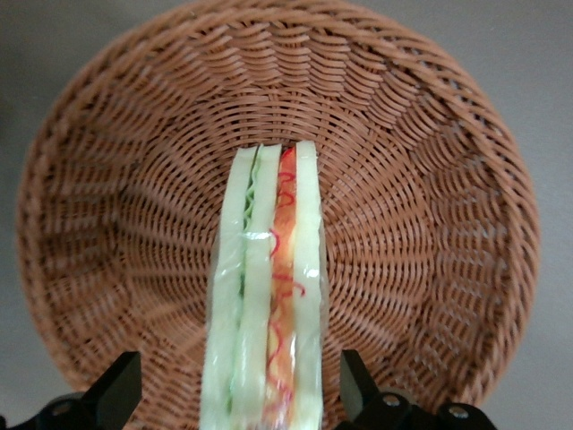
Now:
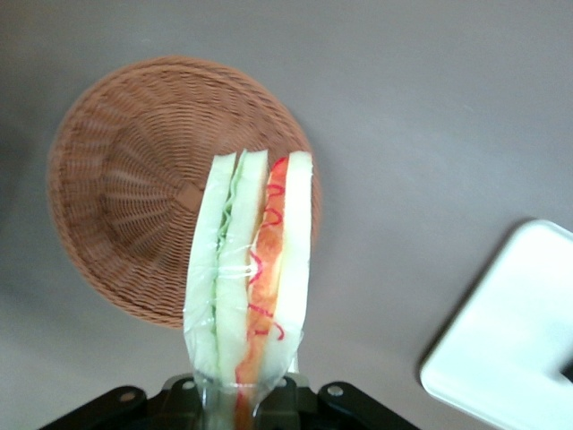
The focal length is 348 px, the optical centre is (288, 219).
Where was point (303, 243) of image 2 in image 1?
moved
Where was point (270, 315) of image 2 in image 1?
moved
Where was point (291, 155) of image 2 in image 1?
moved
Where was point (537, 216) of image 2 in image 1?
out of view
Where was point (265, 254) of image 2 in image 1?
moved
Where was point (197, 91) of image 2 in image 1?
[330, 77]
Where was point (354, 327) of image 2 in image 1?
out of view
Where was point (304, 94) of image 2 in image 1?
[504, 117]
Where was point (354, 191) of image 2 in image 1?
[538, 291]
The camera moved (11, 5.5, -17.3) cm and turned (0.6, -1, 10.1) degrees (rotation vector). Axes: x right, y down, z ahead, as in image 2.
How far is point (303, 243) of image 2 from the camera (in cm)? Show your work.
Same point in image 1: it moved, so can't triangulate
Depth ≈ 13.0 cm
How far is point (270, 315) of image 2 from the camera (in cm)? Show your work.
Same point in image 1: it moved, so can't triangulate
Depth ≈ 12.0 cm
